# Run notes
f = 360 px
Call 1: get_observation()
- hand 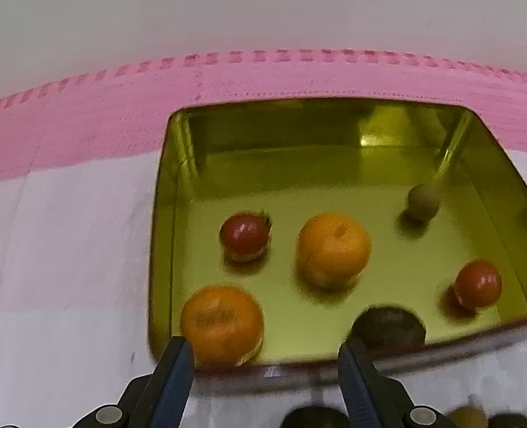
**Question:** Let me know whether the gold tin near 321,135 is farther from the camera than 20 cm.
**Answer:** yes

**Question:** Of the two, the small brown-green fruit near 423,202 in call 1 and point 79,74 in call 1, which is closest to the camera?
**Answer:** Pretty sure it's the small brown-green fruit near 423,202 in call 1.

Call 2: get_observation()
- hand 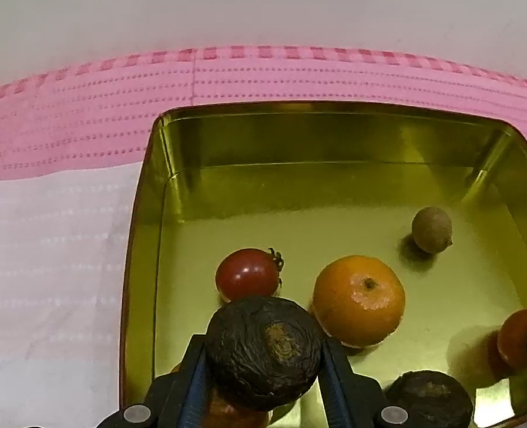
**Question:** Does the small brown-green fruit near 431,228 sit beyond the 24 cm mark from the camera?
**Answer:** no

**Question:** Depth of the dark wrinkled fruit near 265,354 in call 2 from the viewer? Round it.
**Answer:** The dark wrinkled fruit near 265,354 in call 2 sits about 10 cm away.

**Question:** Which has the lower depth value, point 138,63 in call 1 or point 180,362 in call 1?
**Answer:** I'd say point 180,362 in call 1.

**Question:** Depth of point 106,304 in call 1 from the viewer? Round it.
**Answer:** Roughly 20 cm from the viewpoint.

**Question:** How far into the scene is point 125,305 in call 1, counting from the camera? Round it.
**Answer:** 20 cm.

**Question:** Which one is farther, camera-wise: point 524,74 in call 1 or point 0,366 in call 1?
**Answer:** Point 524,74 in call 1, I'd say.

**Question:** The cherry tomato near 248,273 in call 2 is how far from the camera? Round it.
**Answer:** 15 cm.

